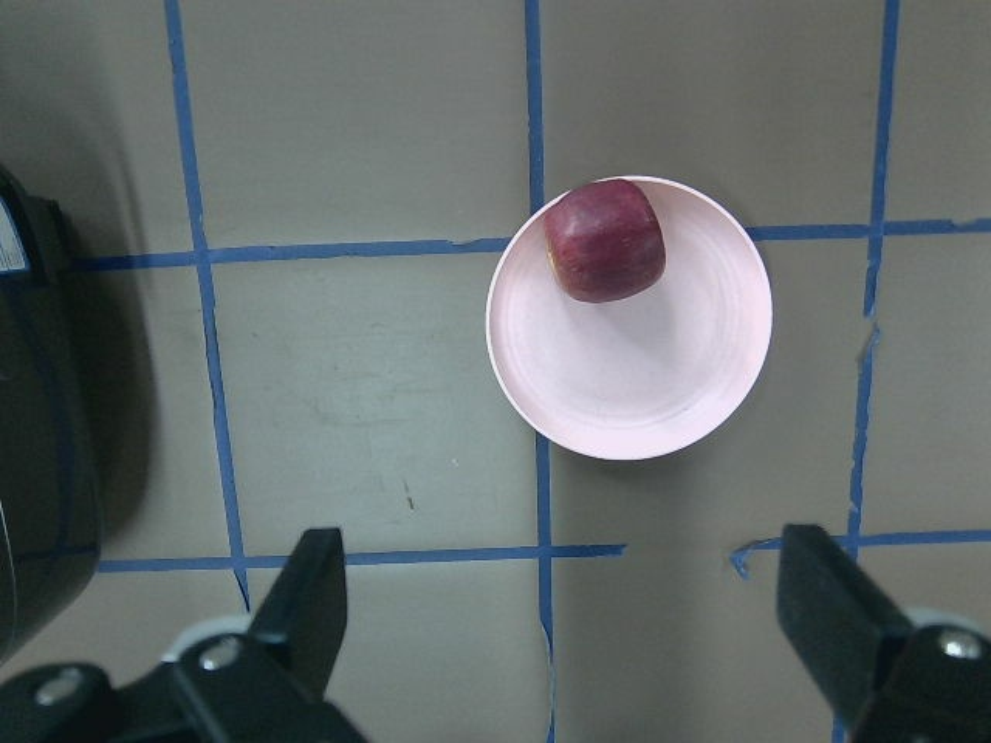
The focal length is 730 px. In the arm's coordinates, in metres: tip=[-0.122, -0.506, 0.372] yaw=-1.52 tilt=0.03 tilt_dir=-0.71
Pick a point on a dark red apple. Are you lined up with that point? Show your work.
Dark red apple: pixel (604, 231)
Going straight down, the gripper lands at: (525, 328)
Offset right in the image ≈ 0.046 m
Offset up in the image ≈ 0.068 m
Image right, in the arm's axes = (cos(yaw), sin(yaw)) = (cos(-1.52), sin(-1.52)) = (0.051, -0.999)
Image up, in the arm's axes = (-sin(yaw), cos(yaw)) = (0.999, 0.051)
Move = offset right × image right + offset up × image up = 0.046 × (0.051, -0.999) + 0.068 × (0.999, 0.051) = (0.070, -0.042) m
Goal = tip + move = (-0.122, -0.506) + (0.070, -0.042) = (-0.052, -0.548) m
Distance to move = √(0.070² + (-0.042)²) = 0.082 m
Lined up (within 0.02 m)? 0.082 ≥ 0.02, so no
